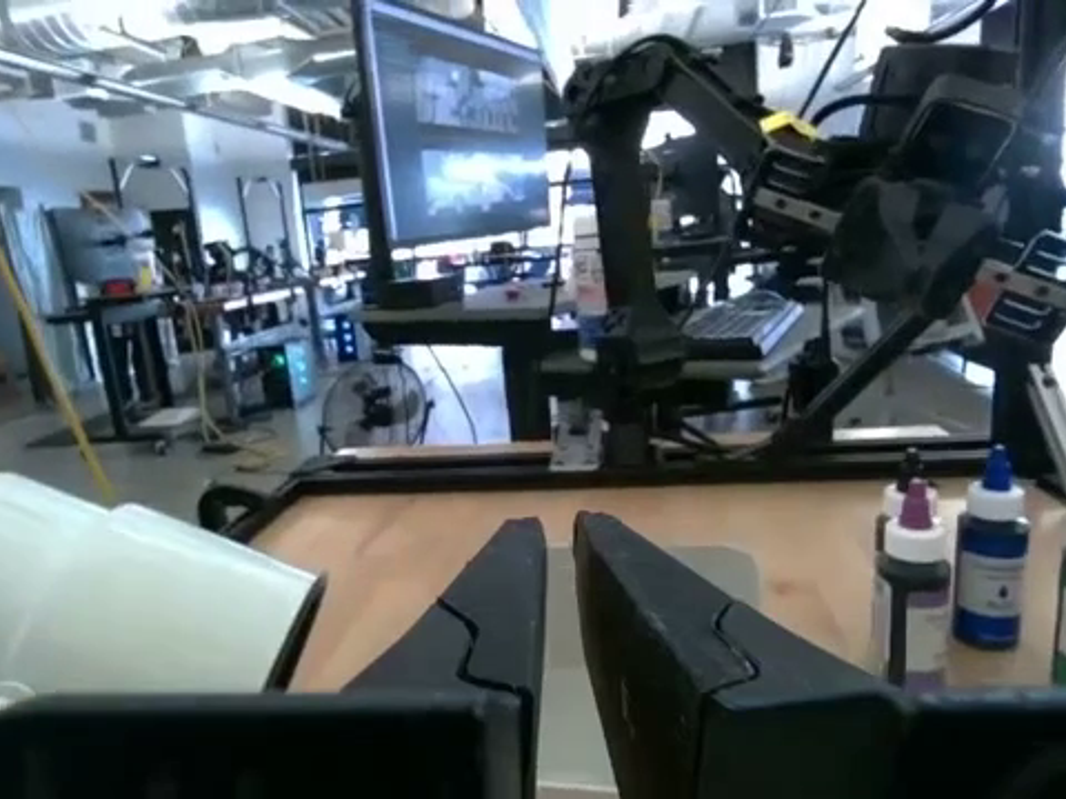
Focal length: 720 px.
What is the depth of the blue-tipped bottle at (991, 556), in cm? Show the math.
Physical size ≈ 11.9 cm
Edge pixels: (987, 649), (997, 447)
Size in pixels = sqrt((997 - 987)^2 + (649 - 447)^2) = 202 px
Distance from the camera = focal length * physical size / size in pixels = 720 * 11.9 / 202 = 42.4 cm
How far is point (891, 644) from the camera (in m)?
0.381
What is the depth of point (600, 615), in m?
0.090
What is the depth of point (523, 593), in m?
0.077
